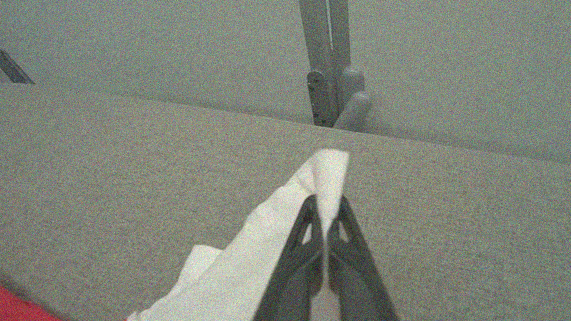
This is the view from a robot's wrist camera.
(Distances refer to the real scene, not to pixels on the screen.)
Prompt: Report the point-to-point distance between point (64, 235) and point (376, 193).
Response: 22.3 cm

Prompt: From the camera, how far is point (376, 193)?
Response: 22.0 cm

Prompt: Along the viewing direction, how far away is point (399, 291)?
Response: 16.8 cm

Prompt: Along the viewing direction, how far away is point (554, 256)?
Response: 16.9 cm

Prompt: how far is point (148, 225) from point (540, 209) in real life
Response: 26.6 cm

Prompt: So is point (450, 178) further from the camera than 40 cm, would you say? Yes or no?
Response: no

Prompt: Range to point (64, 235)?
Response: 22.9 cm

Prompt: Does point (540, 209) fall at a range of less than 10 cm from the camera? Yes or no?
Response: no

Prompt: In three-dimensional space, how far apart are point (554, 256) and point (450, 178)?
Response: 8.0 cm

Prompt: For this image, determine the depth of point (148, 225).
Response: 22.4 cm

